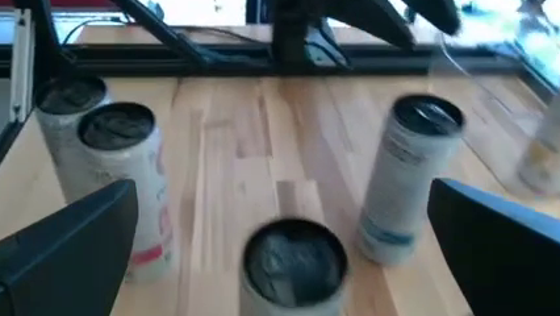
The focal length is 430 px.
Straight-line range from the fingertips to the soda can seen at (118, 133): 221 millimetres.
